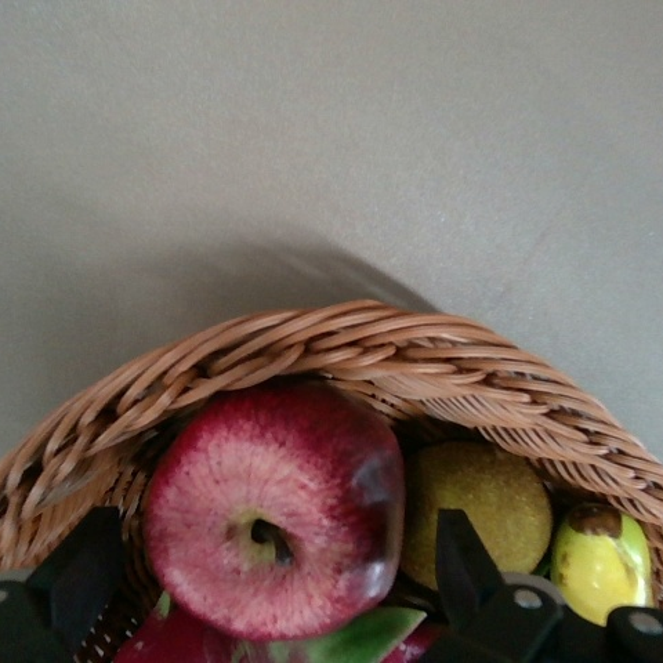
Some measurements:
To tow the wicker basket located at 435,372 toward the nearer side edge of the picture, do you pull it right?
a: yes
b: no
a
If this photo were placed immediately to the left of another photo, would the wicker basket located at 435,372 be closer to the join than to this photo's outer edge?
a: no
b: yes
b
